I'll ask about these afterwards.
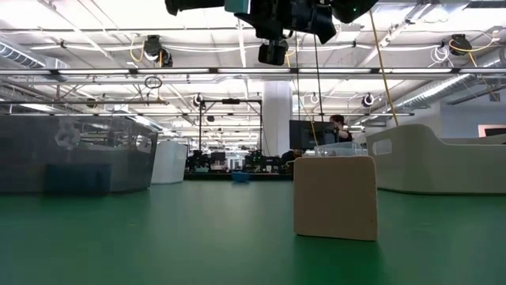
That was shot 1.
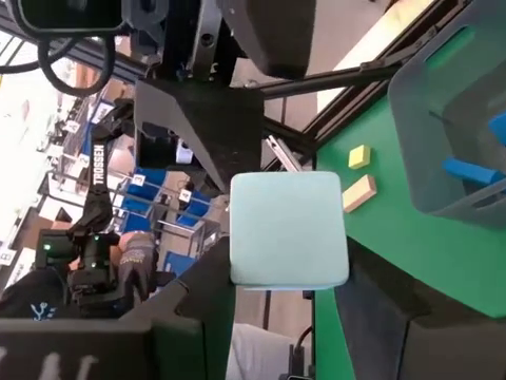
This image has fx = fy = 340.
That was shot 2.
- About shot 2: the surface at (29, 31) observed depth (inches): 5.6
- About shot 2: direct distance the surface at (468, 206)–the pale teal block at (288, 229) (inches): 10.1
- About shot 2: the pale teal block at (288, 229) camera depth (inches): 3.5
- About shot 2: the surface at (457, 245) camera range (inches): 13.9
